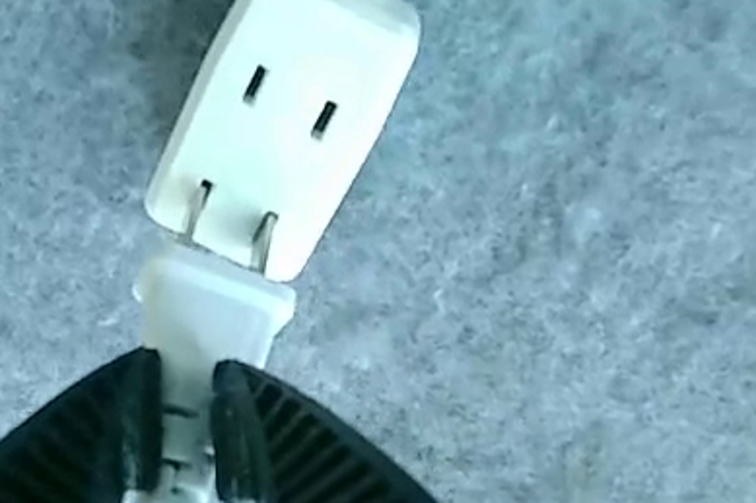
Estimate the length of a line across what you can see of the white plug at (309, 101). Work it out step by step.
Real size ≈ 2.9 cm
Edge pixels: (208, 51), (377, 135)
Apparent size = √((377 - 208)² + (135 - 51)²) = 189 px
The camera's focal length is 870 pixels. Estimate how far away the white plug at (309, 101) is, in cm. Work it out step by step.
Distance from the camera = focal length · real size / apparent size = 870 · 2.9 / 189 = 13.3 cm
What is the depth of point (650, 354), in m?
0.175
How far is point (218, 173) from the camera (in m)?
0.138
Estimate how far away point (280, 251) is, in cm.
13.9
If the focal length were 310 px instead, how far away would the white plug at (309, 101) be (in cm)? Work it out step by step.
Distance from the camera = focal length · real size / apparent size = 310 · 2.9 / 189 = 4.8 cm
